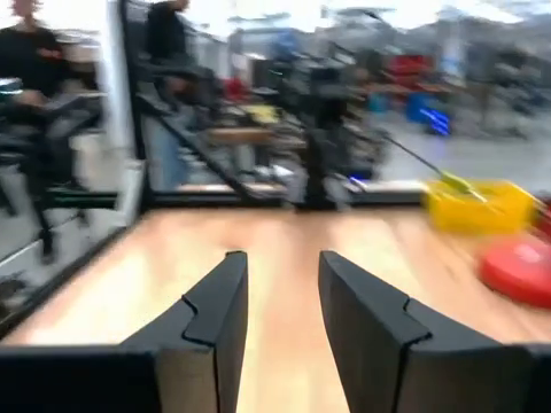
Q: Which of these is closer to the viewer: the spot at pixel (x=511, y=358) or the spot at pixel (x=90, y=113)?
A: It looks like the spot at pixel (x=511, y=358) is nearer.
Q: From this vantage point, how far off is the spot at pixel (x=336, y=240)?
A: It's roughly 0.611 m from the lens.
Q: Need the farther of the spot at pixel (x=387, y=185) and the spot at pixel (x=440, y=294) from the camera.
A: I'd go with the spot at pixel (x=387, y=185).
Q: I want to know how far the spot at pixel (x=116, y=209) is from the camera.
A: Somewhere near 0.783 m.
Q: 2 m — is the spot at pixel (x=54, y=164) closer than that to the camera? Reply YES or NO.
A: YES
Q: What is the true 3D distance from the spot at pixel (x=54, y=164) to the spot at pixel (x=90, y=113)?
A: The distance is about 0.220 m.
